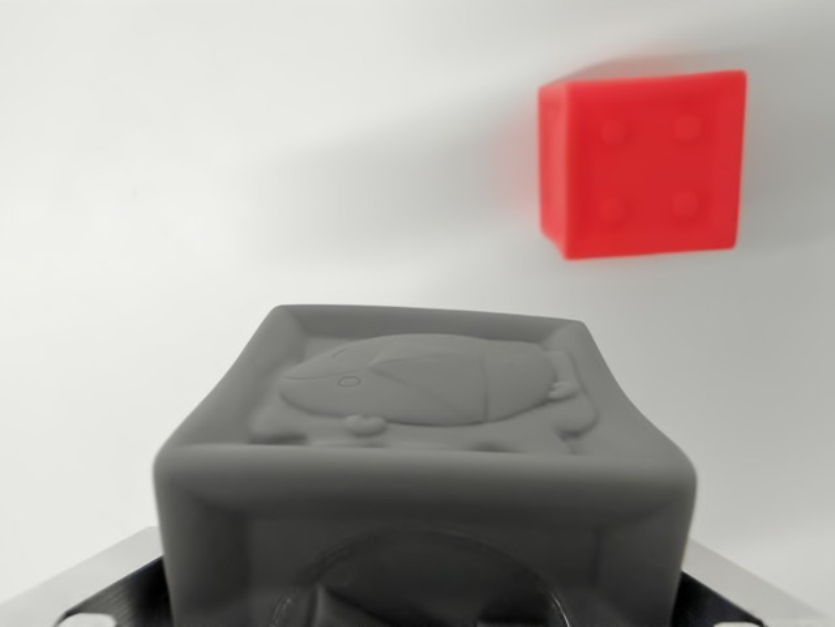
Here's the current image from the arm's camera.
Need to know the nearer one: the red cube near (642, 153) or the grey moulded cube near (393, 466).
the grey moulded cube
What would you say the width of the red cube near (642, 153) is?
approx. 6.5 centimetres
